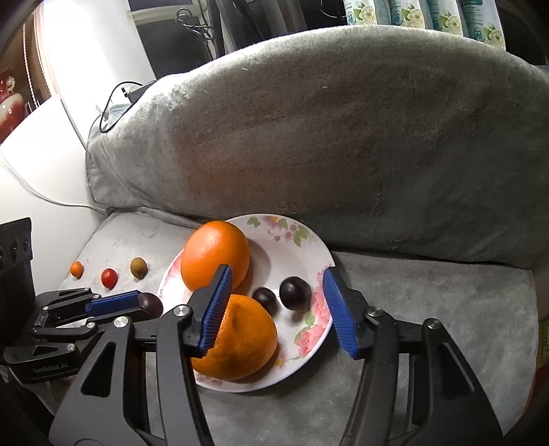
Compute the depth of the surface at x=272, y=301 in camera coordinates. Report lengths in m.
0.171 m
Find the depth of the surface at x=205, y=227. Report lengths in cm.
18.6 cm
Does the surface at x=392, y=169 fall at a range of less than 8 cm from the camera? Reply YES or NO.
NO
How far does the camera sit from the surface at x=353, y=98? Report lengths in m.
0.109 m
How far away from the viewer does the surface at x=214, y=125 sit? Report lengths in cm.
15.8 cm
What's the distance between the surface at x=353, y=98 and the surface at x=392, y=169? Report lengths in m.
0.057 m
